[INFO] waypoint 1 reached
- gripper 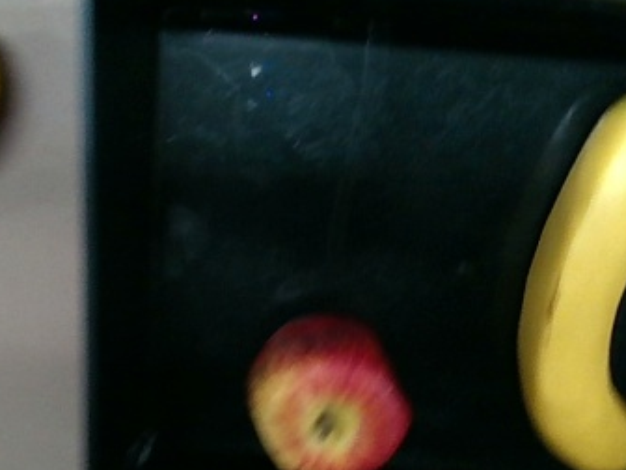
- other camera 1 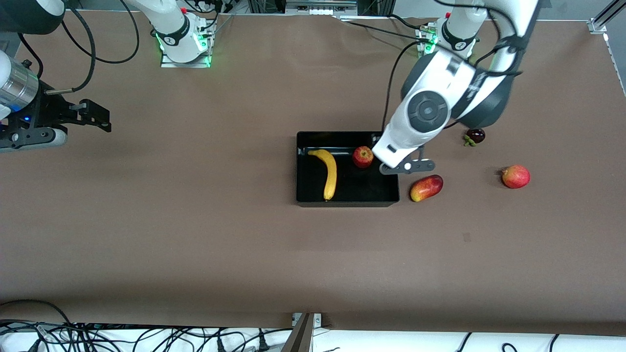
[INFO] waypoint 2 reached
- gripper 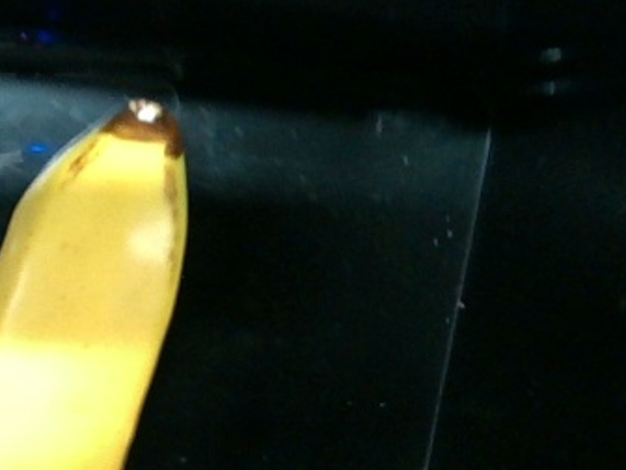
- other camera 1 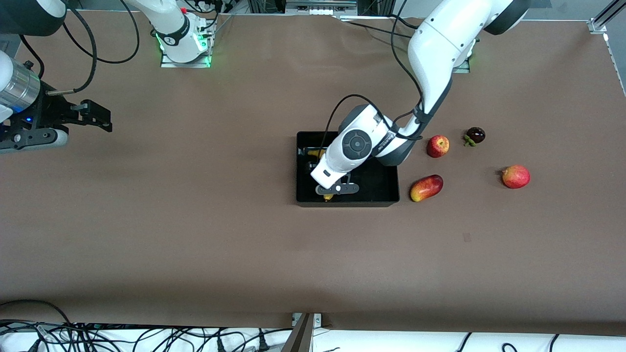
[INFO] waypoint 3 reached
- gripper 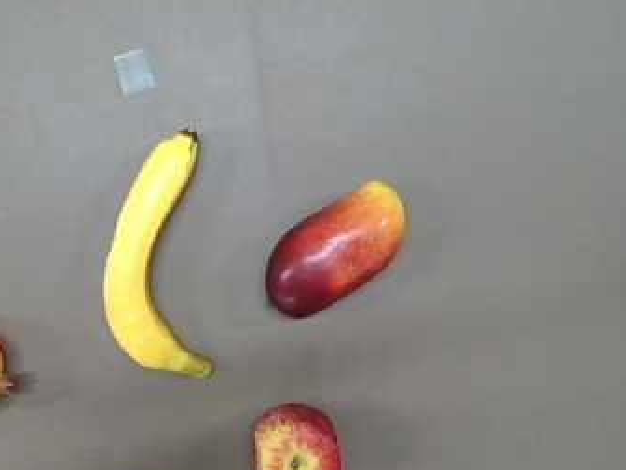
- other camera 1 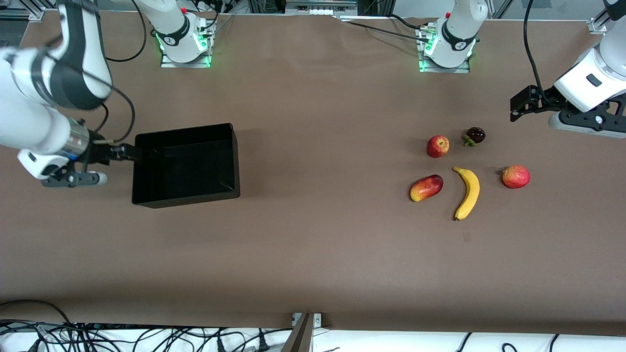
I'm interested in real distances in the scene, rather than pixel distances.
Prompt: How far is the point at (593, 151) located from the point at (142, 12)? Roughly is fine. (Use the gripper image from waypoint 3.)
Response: The 3D distance between the point at (593, 151) and the point at (142, 12) comes to 36 cm.

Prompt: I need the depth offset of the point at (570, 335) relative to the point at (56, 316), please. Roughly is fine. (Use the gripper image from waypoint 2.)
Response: With the point at (56, 316) set to zero depth, the point at (570, 335) sits at 4 cm.

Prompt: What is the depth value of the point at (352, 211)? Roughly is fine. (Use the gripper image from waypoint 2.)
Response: The scene depth at the point at (352, 211) is 18 cm.

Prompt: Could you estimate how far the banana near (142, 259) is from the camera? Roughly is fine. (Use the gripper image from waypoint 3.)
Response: The scene depth at the banana near (142, 259) is 53 cm.

